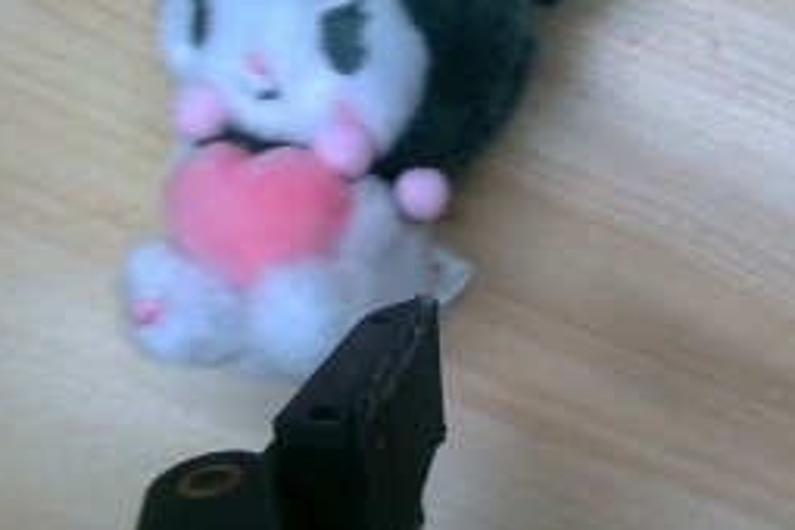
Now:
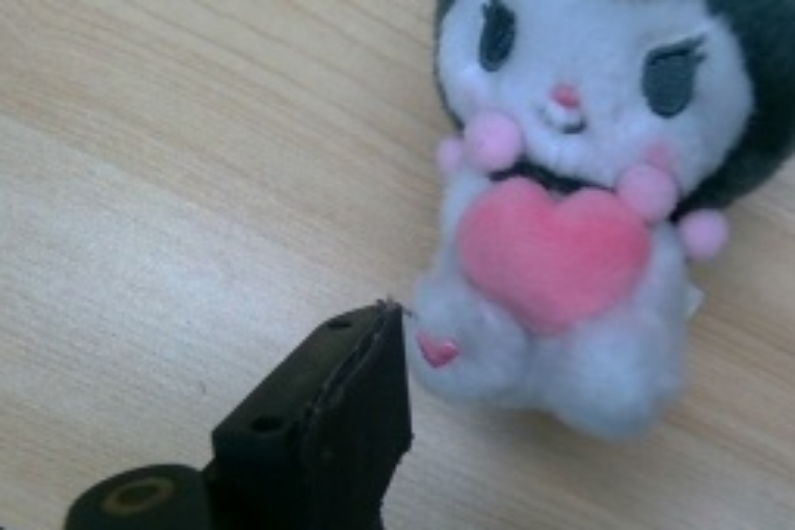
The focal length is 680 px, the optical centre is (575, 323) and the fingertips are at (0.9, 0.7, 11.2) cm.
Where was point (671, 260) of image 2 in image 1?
[379, 214]
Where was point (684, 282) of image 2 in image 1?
[400, 237]
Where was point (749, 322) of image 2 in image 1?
[529, 296]
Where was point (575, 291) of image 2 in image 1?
[259, 239]
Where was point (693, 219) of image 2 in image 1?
[406, 177]
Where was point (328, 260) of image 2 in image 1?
[113, 260]
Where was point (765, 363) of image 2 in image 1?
[548, 335]
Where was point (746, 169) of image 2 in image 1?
[441, 123]
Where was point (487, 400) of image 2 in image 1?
[196, 355]
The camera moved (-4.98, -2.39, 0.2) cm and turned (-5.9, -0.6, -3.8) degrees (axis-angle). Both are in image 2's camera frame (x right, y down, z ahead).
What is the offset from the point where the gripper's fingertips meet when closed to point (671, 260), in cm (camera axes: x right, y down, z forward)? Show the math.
In image 1: (379, 214)
Lens distortion: small
Without the rotation = (379, 214) rotated by (5.9, 0.6, 3.8) degrees = (392, 128)
Parallax in x = 392 - 671 = -279 px
Pixels from centre = 392 - 575 = -183 px
Depth = (focal length * move right - pixels from centre * move ahead) / parallax = (680 * (-4.98) - (-183) * 0.2) / (-279) = (-3386.4 - (-36.6)) / (-279) = -3349.8 / (-279) = 12.0 cm
Right of the camera = (x - centre x) * depth / focal length = (671 - 575) * 12.0 / 680 = 1.7 cm
Down from the camera = (y - centre y) * depth / focal length = (260 - 323) * 12.0 / 680 = -1.1 cm
Offset = (right, down, depth) - fingertips = (1.7, -1.1, 12.0) - (0.9, 0.7, 11.2) = (0.8, -1.8, 0.8) cm
Is that point where the fingertips would close? maybe
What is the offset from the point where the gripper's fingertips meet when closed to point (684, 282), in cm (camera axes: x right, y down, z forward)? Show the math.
In image 1: (400, 237)
Lens distortion: small
Without the rotation = (400, 237) rotated by (5.9, 0.6, 3.8) degrees = (413, 154)
Parallax in x = 413 - 684 = -271 px
Pixels from centre = 413 - 575 = -162 px
Depth = (focal length * move right - pixels from centre * move ahead) / parallax = (680 * (-4.98) - (-162) * 0.2) / (-271) = (-3386.4 - (-32.4)) / (-271) = -3354 / (-271) = 12.4 cm
Right of the camera = (x - centre x) * depth / focal length = (684 - 575) * 12.4 / 680 = 2.0 cm
Down from the camera = (y - centre y) * depth / focal length = (282 - 323) * 12.4 / 680 = -0.7 cm
Offset = (right, down, depth) - fingertips = (2.0, -0.7, 12.4) - (0.9, 0.7, 11.2) = (1.1, -1.4, 1.2) cm
Is that point where the fingertips would close? no
